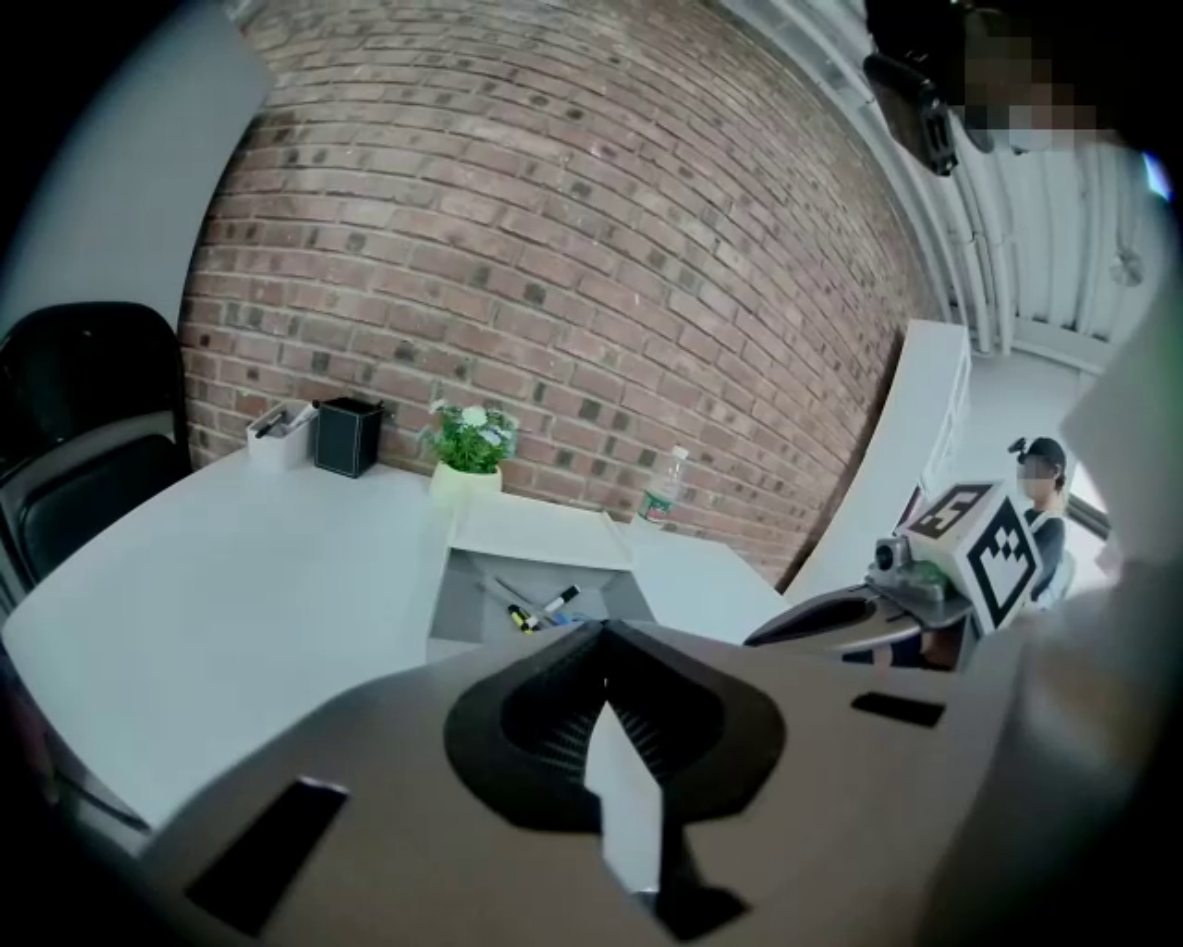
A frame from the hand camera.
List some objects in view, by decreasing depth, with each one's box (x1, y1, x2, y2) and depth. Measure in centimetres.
1. clear plastic bottle: [634, 446, 688, 527]; 56.8 cm
2. white container: [429, 462, 503, 507]; 42.5 cm
3. potted plant: [425, 400, 518, 503]; 42.4 cm
4. open white box: [429, 494, 654, 657]; 32.7 cm

